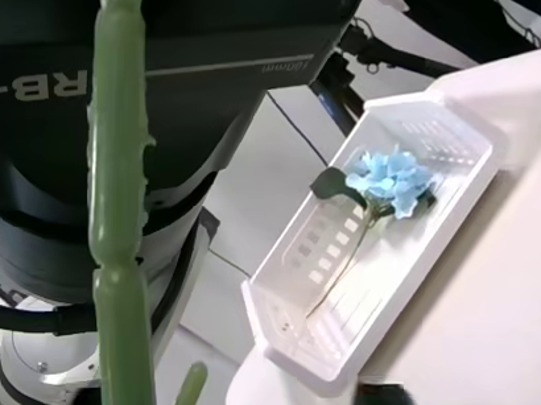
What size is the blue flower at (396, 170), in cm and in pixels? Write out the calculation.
Physical span ≈ 8.7 cm
Endpoints: (374, 203), (409, 152)
Apparent span = sqrt((409 - 374)^2 + (203 - 152)^2) = 62 px
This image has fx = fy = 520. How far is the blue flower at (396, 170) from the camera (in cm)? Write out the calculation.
Distance = focal length * physical span / apparent span = 520 * 8.7 / 62 = 73.0 cm
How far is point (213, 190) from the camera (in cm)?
230.3
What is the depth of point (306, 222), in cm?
82.3
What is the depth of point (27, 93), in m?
0.093
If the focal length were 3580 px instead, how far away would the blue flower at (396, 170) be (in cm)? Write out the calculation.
Distance = focal length * physical span / apparent span = 3580 * 8.7 / 62 = 502.4 cm
